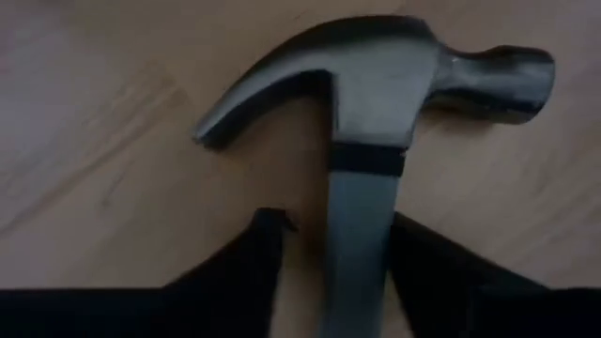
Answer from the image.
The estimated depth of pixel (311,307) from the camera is 8 cm.
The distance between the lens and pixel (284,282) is 8 cm.
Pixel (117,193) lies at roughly 8 cm from the camera.
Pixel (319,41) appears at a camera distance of 7 cm.
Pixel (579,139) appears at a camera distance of 9 cm.
